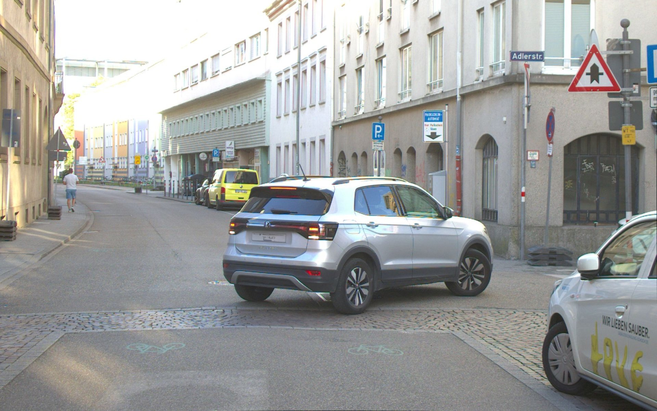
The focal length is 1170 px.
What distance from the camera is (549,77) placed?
23275 mm

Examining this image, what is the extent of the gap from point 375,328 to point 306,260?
4.07ft

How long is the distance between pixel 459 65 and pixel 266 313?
15890mm

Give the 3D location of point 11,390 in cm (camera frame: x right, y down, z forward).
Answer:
(-234, 140, 872)

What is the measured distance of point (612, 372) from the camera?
801 centimetres

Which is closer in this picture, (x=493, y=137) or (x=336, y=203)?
(x=336, y=203)

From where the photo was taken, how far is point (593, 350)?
27.5 feet

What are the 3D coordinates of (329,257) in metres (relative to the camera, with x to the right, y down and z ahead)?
(0.03, 0.62, 13.21)

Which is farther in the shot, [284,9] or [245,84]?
[245,84]

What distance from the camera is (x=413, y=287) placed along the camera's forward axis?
14473mm

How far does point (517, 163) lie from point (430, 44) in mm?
8029

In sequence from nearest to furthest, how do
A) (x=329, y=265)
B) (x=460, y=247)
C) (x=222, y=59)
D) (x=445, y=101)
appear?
(x=329, y=265) → (x=460, y=247) → (x=445, y=101) → (x=222, y=59)

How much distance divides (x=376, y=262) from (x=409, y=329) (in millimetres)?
1182

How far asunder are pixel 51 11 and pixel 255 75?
1087 inches

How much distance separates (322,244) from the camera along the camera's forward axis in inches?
522

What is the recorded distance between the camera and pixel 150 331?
12006mm

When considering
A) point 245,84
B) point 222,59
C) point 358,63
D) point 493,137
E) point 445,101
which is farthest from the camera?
point 222,59

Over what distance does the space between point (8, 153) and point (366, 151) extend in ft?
51.7

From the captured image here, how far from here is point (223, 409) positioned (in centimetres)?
778

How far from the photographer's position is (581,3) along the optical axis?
2346 cm

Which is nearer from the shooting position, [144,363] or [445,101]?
[144,363]

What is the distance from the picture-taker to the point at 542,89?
23254 mm

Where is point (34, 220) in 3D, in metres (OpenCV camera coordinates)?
(-8.07, 0.53, 32.40)
